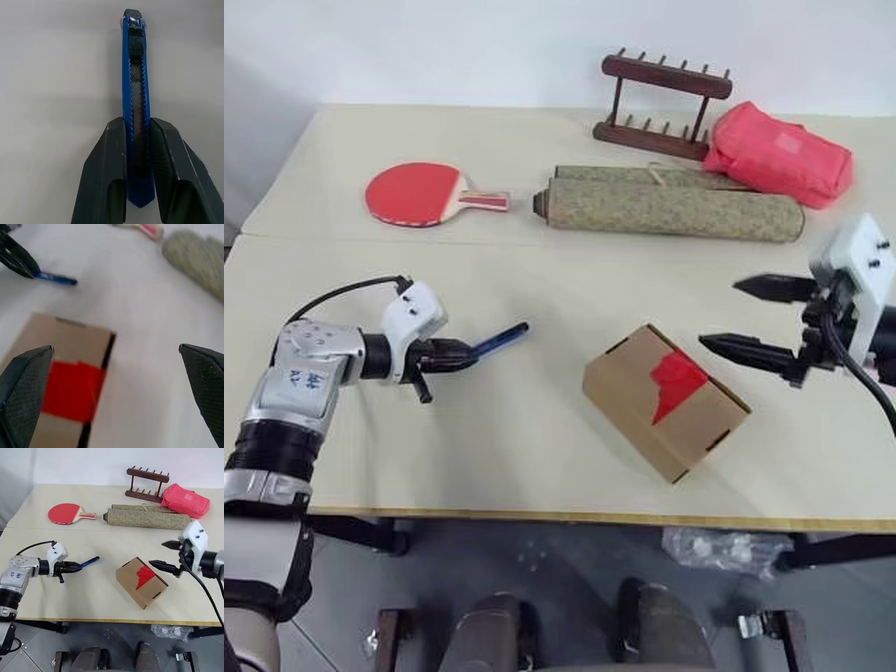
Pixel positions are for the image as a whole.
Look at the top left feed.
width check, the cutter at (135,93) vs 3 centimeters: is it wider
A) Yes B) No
B)
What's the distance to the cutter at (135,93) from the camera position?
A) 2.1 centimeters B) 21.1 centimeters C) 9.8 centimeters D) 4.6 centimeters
C)
